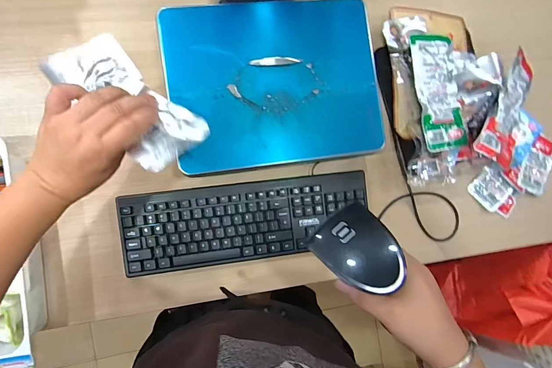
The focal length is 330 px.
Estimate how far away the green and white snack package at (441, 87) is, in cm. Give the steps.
Endpoints: (428, 34), (447, 151)
Physical size ≈ 20.8 cm
Apparent size = √((447 − 428)² + (151 − 34)²) = 119 px
Depth = focal length × physical size / apparent size = 330 × 20.8 / 119 = 57.7 cm
